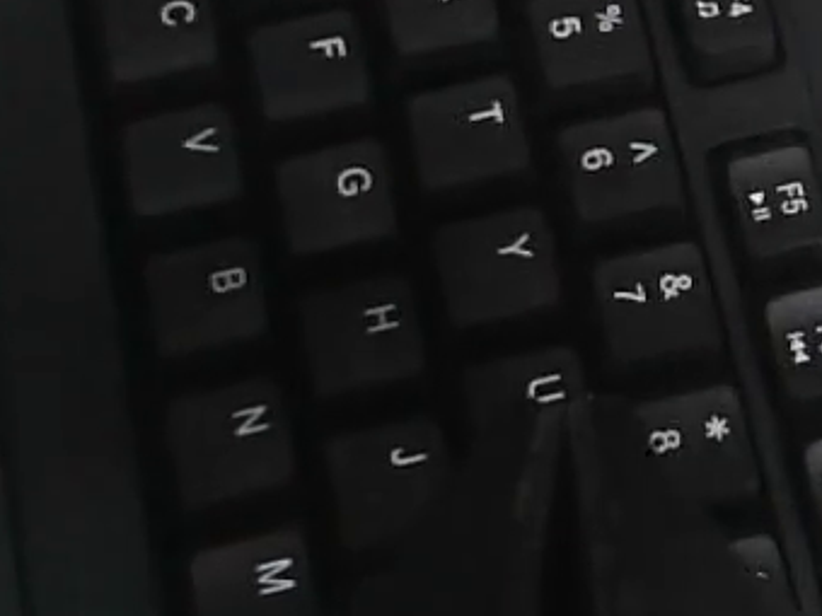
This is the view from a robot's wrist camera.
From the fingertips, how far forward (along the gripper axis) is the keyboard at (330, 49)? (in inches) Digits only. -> 2.3
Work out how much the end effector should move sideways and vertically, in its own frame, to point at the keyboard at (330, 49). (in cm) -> left 3.0, then up 3.8
